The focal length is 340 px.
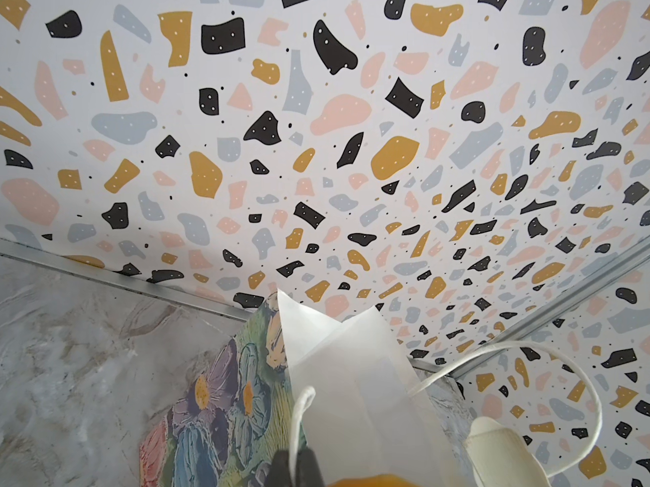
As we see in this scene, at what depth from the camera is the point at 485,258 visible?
27.31 inches

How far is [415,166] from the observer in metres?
0.51

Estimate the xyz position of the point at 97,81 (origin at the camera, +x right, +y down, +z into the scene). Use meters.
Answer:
(-0.228, -0.150, 0.327)

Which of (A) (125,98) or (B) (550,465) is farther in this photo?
(B) (550,465)

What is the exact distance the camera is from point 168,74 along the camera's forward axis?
13.51 inches

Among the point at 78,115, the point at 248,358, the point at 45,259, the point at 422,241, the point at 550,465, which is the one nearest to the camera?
the point at 248,358

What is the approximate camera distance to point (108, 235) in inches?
17.03

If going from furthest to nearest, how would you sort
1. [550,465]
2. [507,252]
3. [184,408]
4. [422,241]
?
[550,465] → [507,252] → [422,241] → [184,408]

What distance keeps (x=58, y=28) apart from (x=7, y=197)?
20.0cm

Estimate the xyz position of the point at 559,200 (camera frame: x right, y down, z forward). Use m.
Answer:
(0.403, -0.065, 0.641)

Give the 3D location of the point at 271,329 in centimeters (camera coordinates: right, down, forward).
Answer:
(-3.6, 5.3, 21.1)

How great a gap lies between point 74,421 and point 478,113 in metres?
0.59

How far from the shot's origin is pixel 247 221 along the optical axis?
48.3cm

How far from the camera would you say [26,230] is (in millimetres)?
395

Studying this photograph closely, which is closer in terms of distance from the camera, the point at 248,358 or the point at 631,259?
the point at 248,358

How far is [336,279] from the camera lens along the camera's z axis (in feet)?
2.03

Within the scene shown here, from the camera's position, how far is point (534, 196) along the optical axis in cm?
61.5

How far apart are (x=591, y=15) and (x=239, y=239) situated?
49.5 centimetres

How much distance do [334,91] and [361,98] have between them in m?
0.04

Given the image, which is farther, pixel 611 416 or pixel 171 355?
pixel 611 416

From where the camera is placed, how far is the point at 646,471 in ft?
2.21

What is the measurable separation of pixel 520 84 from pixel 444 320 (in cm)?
48.2

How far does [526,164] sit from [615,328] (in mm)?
491
